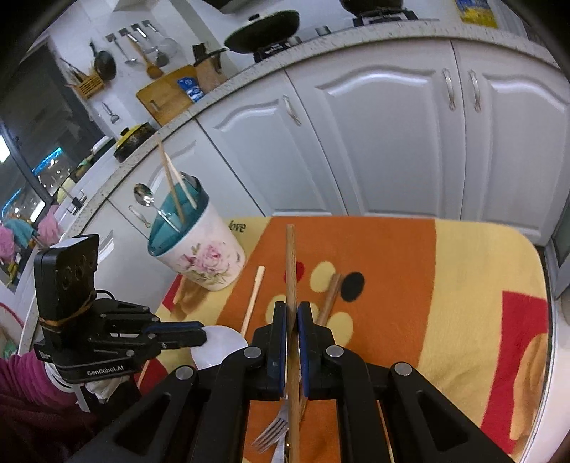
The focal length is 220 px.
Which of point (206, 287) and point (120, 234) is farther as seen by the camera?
point (120, 234)

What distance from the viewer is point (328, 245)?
0.933ft

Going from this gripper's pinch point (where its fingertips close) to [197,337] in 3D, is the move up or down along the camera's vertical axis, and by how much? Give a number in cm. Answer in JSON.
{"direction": "down", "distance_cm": 3.8}

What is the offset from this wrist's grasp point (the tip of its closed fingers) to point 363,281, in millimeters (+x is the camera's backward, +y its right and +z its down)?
(-101, 83, -6)

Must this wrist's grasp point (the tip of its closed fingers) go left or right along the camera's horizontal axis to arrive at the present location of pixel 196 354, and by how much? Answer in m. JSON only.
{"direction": "left", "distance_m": 0.085}

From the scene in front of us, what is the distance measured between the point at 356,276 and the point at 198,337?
17.7cm

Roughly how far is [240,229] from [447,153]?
0.572m

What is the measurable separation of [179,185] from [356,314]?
0.996ft

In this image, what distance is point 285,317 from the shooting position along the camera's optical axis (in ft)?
0.349

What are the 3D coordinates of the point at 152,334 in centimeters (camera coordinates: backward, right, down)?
(-15.3, -11.4, 6.9)

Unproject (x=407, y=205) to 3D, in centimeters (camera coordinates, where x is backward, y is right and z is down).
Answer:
(-66.6, 41.6, -16.6)

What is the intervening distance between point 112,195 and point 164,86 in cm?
72.1

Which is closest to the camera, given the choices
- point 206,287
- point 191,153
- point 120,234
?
point 206,287

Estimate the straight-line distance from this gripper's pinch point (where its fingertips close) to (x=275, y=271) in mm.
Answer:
172

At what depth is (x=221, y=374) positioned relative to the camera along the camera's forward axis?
6.2cm

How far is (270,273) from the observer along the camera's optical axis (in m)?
0.301

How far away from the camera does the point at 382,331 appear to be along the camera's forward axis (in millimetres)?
187

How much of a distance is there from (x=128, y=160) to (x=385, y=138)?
785 millimetres

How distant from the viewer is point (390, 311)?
195 mm

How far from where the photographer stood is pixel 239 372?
0.211ft

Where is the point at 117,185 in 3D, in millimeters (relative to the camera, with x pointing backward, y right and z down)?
(-525, -544, -219)

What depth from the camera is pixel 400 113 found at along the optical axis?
1.374 ft

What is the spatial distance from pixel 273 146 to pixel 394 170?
0.417 meters

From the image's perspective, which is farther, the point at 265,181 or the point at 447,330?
the point at 265,181

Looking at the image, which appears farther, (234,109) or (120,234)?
(234,109)

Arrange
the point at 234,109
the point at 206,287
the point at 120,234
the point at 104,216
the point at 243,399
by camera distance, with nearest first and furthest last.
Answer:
the point at 243,399
the point at 206,287
the point at 104,216
the point at 120,234
the point at 234,109

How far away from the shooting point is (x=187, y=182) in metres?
0.295
